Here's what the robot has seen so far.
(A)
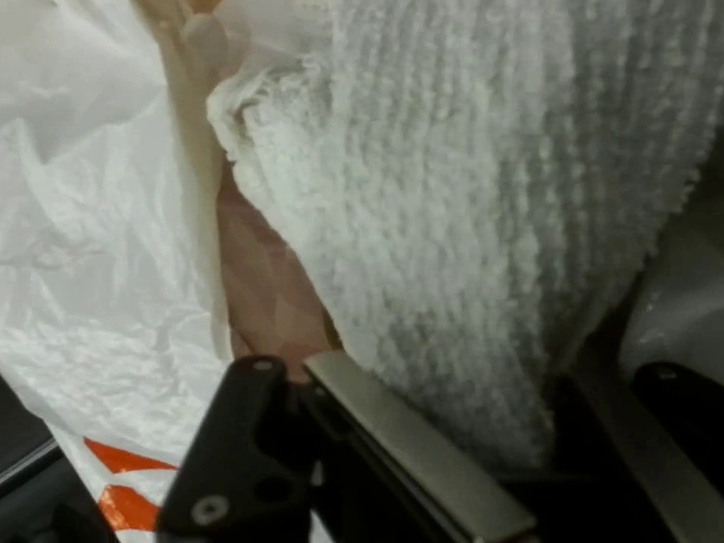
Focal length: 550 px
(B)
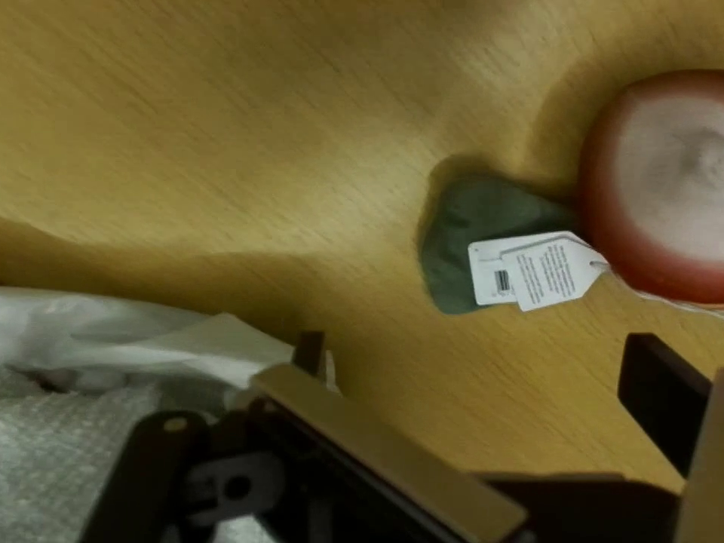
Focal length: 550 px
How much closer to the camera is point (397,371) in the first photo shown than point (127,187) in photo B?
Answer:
99 mm
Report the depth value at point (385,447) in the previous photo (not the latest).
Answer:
94 mm
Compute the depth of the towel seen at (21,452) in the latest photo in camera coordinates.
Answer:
186 mm
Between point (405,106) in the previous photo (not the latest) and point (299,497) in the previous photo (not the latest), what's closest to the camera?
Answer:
Point (299,497) in the previous photo (not the latest)
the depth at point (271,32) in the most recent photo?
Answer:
193 mm
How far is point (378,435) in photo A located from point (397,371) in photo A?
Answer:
23 mm
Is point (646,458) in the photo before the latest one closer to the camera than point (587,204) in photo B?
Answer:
Yep
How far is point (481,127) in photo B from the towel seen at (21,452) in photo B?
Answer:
200 mm
